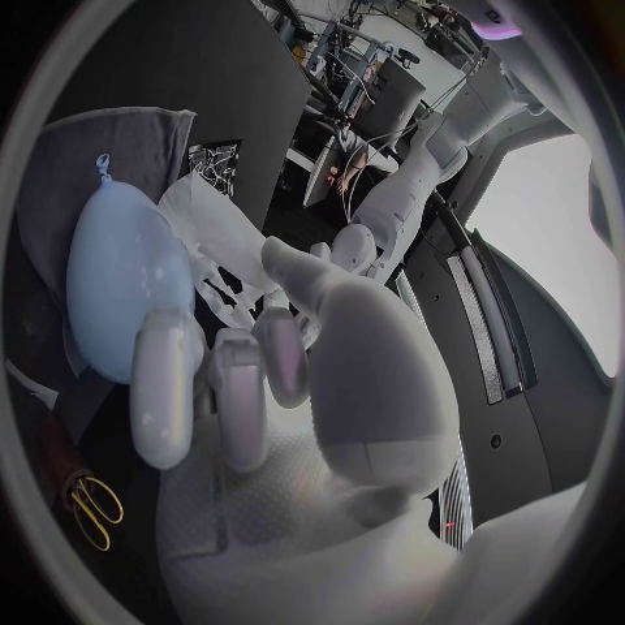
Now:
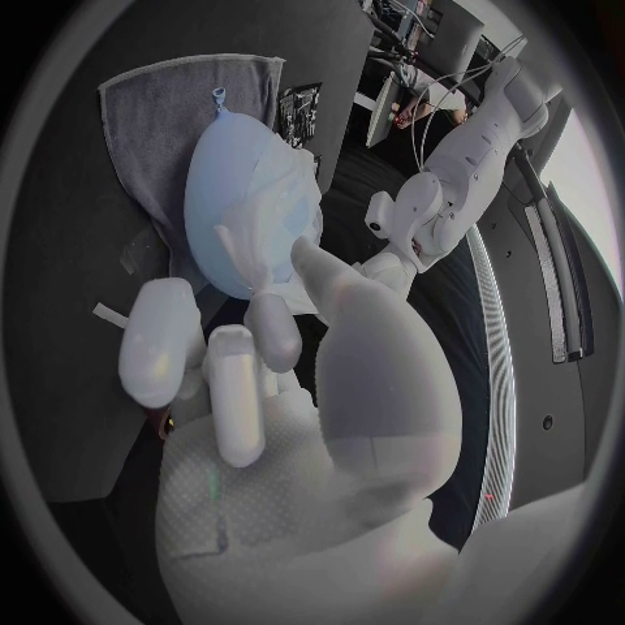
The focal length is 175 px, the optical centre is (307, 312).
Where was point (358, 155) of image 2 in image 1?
[295, 212]
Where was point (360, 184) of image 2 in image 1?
[294, 241]
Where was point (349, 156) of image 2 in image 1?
[286, 212]
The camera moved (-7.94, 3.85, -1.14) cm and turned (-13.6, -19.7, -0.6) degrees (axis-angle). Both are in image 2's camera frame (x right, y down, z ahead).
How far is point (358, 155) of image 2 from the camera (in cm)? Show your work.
In image 1: (295, 212)
Lens distortion: too large to triangulate
Depth ≈ 183.5 cm
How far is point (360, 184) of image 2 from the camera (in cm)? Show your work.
In image 1: (294, 241)
Lens distortion: too large to triangulate
Depth ≈ 146.9 cm
